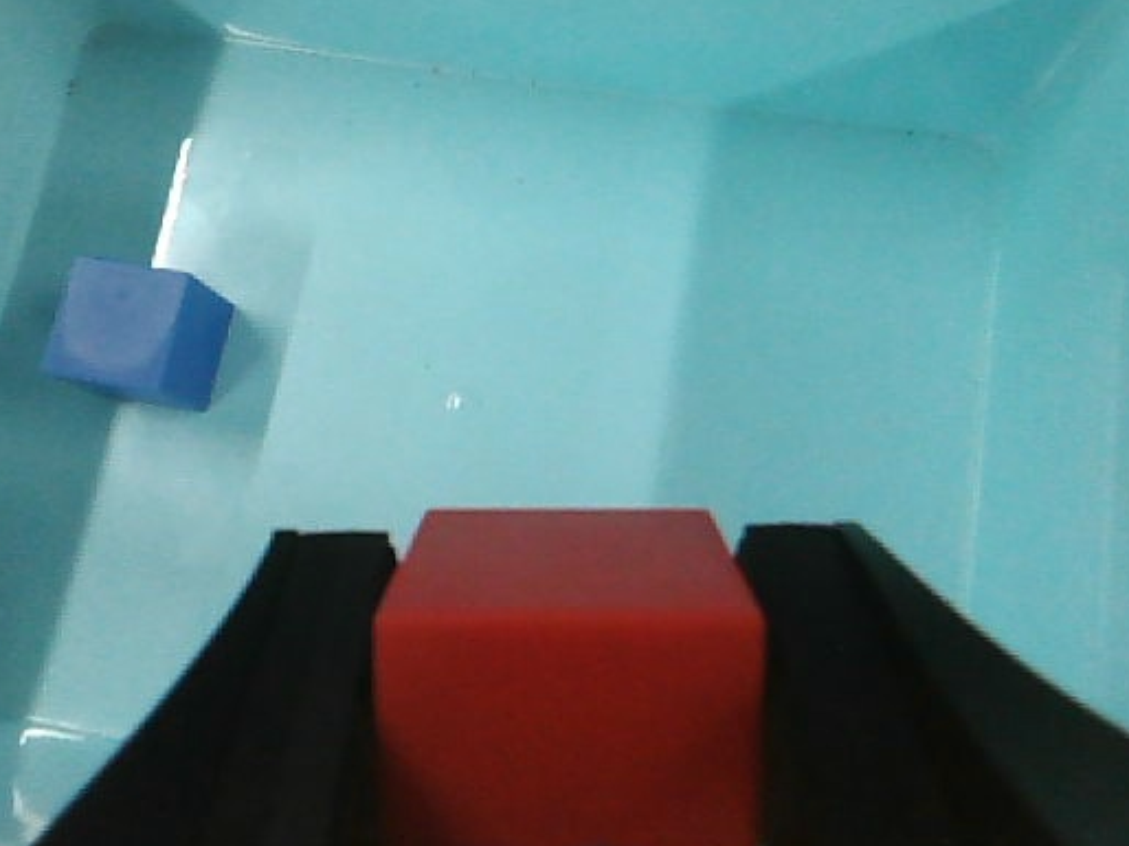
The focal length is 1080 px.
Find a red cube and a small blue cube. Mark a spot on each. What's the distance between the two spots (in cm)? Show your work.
Red cube: at (569, 655), depth ≈ 9.4 cm
Small blue cube: at (139, 332), depth ≈ 30.7 cm
Difference across the image ≈ 12.2 cm
Depth difference = 30.7 - 9.4 = 21.3 cm
Straight-line distance = √(difference across the image² + depth difference²) = √(12.2² + 21.3²) = 24.5 cm
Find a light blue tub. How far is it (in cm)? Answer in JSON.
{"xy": [754, 198], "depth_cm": 35.0}
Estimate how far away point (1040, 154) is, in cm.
31.2
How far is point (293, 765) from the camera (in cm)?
8.1
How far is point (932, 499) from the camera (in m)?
0.32
